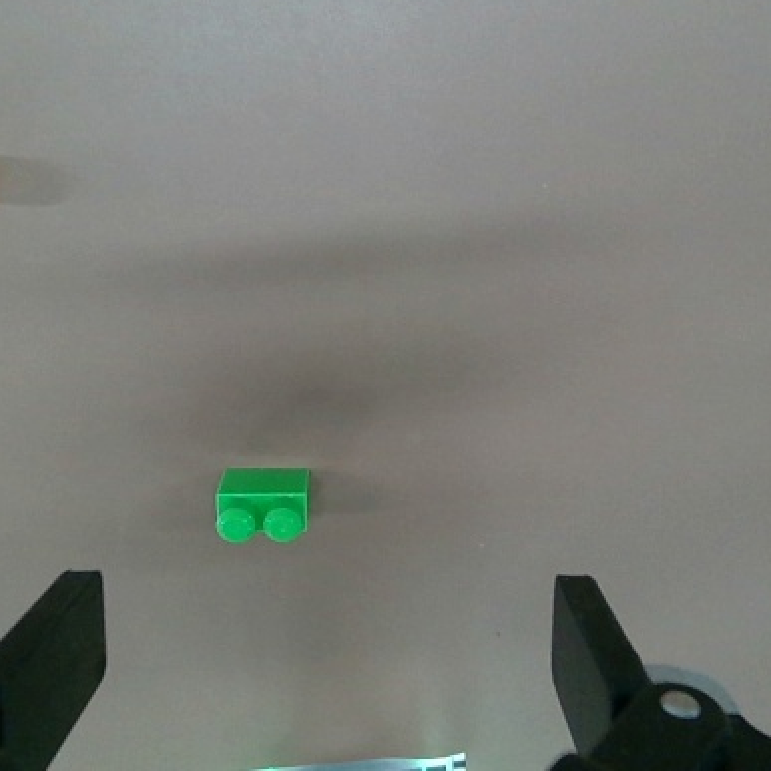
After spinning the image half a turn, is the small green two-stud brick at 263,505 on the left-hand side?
no
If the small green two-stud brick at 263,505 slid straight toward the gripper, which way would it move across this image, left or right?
right
